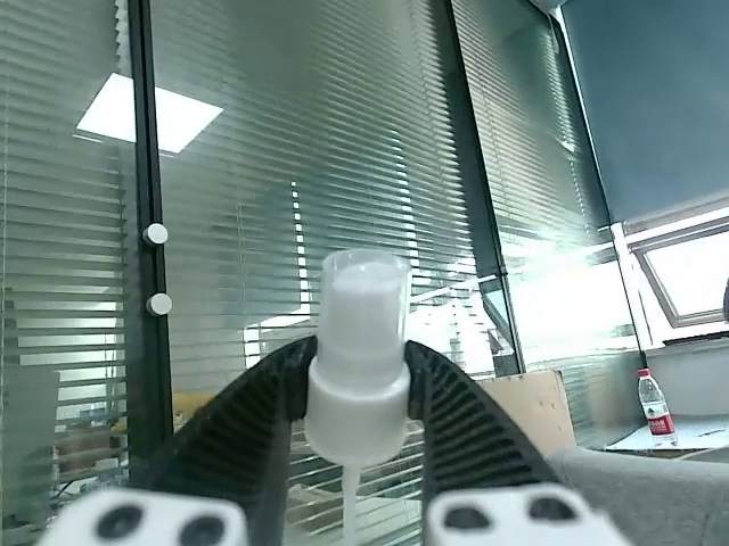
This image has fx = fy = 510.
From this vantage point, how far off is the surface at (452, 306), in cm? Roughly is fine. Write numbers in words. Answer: one hundred thirty-seven centimetres
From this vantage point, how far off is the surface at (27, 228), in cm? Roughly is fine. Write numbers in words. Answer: seventy-four centimetres
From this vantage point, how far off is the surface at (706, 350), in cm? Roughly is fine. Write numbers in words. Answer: two hundred twelve centimetres
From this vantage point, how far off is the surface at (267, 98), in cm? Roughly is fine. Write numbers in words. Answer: one hundred twelve centimetres
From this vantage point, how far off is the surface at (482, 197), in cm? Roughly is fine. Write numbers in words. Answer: one hundred sixty-two centimetres
